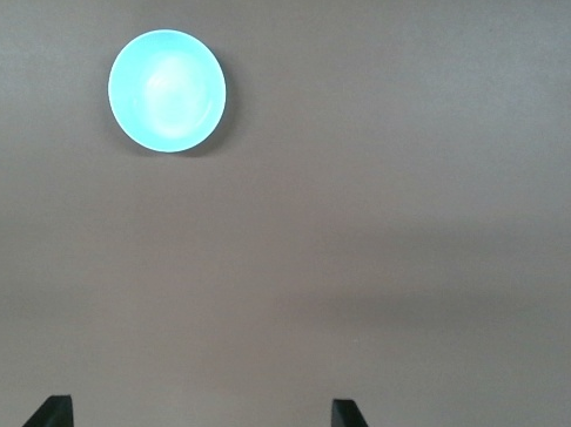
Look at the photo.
- Quick check: width of the blue bowl at (167, 86)?
Options: 12.1 centimetres | 8.5 centimetres | 17.1 centimetres | 24.1 centimetres
- 12.1 centimetres
- what is distance of the blue bowl at (167, 86) to the camera
Options: 70.9 centimetres | 103.3 centimetres | 33.4 centimetres | 48.6 centimetres
- 48.6 centimetres
